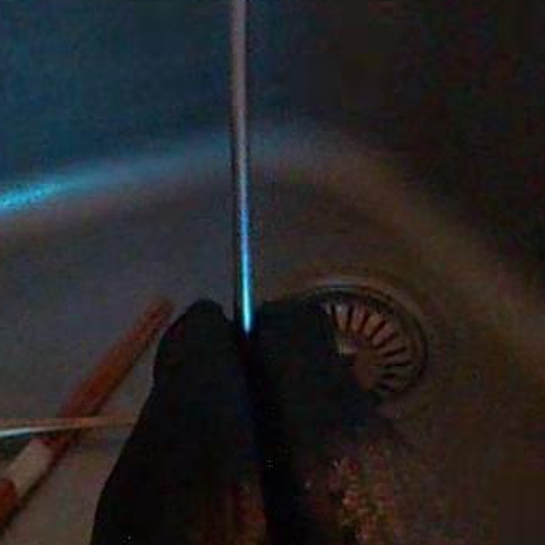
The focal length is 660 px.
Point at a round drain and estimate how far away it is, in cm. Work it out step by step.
Location: (383, 344)
Opposite edges: (346, 287), (414, 388)
Size in the image = sqrt((414 - 346)^2 + (388 - 287)^2) = 122 px
Physical size: about 7.0 cm
Depth = focal length * physical size / size in the image = 660 * 7.0 / 122 = 37.9 cm
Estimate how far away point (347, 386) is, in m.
0.075
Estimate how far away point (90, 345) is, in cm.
35.6
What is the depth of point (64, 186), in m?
0.404
